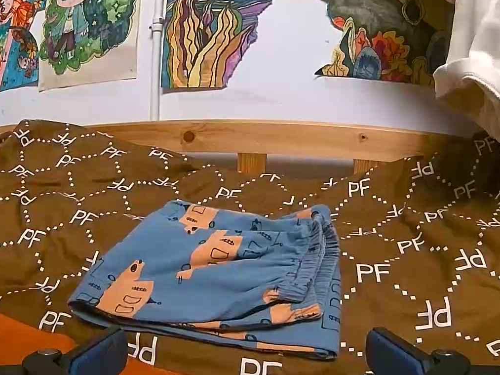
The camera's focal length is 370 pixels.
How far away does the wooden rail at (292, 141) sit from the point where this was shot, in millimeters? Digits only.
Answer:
574
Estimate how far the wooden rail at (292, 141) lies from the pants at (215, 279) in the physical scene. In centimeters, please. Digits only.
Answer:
33.8
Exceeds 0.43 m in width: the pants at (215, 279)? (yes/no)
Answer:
No.
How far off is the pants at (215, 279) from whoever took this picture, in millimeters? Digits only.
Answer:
313
